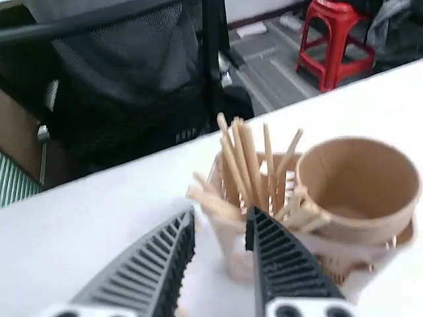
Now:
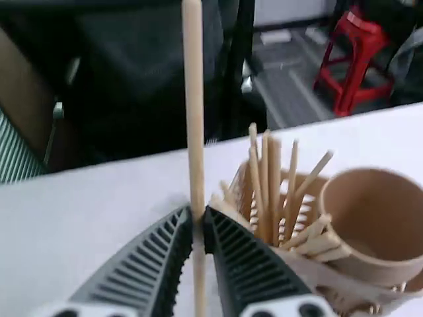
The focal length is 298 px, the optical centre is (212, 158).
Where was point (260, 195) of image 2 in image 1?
[240, 180]
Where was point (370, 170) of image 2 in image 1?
[342, 137]
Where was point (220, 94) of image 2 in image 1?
[201, 92]
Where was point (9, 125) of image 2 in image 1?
out of view
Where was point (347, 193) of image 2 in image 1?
[325, 164]
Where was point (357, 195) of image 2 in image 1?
[335, 165]
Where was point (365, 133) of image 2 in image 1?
[346, 106]
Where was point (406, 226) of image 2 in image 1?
[386, 186]
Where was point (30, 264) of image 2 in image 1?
[34, 288]
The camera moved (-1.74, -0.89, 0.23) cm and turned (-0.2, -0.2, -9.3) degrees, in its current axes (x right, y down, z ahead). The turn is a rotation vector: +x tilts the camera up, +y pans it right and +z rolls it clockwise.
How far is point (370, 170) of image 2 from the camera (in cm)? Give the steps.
Same point in image 1: (342, 137)
Lens distortion: small
Corrected for the turn = (342, 137) rotated by (0.2, 0.2, 9.3) degrees = (345, 157)
Parallax in x = 345 - 370 = -25 px
Pixels from centre = 345 - 212 = 133 px
Depth = (focal length * move right - pixels from centre * move ahead) / parallax = (298 * (-1.74) - 133 * 0.23) / (-25) = (-518.52 - 30.59) / (-25) = -549.11 / (-25) = 22.0 cm
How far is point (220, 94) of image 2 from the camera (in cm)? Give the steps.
Same point in image 1: (201, 92)
Lens distortion: small
Corrected for the turn = (201, 92) rotated by (0.2, 0.2, 9.3) degrees = (213, 90)
Parallax in x = 213 - 220 = -7 px, too small to triangulate
Depth ~ 77.4 cm
